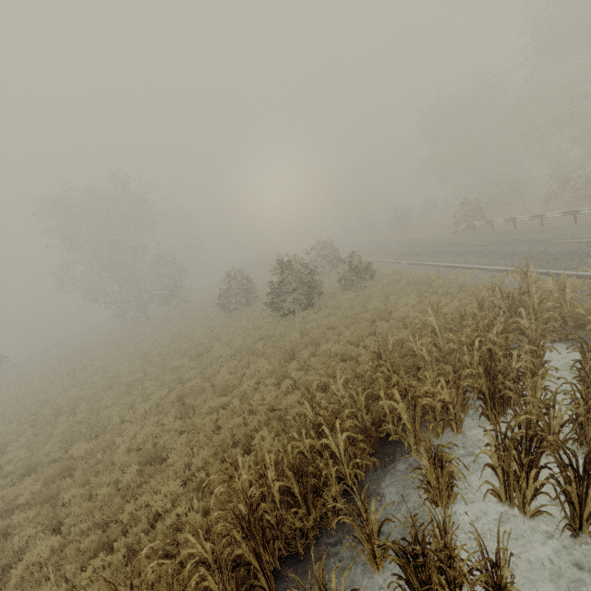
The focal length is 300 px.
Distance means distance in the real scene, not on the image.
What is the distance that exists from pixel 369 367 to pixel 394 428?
2276 mm

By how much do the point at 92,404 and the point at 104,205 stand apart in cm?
2537

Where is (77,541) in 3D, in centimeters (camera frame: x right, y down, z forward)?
(-479, 540, 648)

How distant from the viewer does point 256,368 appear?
41.8ft

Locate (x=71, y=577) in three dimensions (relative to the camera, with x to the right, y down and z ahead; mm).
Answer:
(-4325, 5448, 5707)

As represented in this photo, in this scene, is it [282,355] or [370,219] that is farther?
[370,219]

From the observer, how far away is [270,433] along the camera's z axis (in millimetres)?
8039

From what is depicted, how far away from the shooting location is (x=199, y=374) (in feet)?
45.1

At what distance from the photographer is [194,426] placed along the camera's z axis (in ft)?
31.9

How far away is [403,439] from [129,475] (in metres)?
7.06

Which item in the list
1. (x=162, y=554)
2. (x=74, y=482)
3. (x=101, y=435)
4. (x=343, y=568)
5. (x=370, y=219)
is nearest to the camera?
(x=343, y=568)

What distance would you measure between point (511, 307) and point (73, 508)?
13524 mm

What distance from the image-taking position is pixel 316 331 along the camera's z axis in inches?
559

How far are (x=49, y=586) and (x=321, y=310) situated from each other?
14158mm

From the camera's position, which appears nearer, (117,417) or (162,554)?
(162,554)

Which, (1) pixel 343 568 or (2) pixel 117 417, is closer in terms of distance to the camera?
(1) pixel 343 568

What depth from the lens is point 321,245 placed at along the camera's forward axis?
2802 cm

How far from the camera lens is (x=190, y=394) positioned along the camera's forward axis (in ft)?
40.4

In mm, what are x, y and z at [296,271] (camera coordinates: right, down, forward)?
(86, -1517, 18312)

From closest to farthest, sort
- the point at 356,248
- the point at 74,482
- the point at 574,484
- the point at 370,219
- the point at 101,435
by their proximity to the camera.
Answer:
1. the point at 574,484
2. the point at 74,482
3. the point at 101,435
4. the point at 356,248
5. the point at 370,219

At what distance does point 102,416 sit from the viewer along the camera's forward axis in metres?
12.8
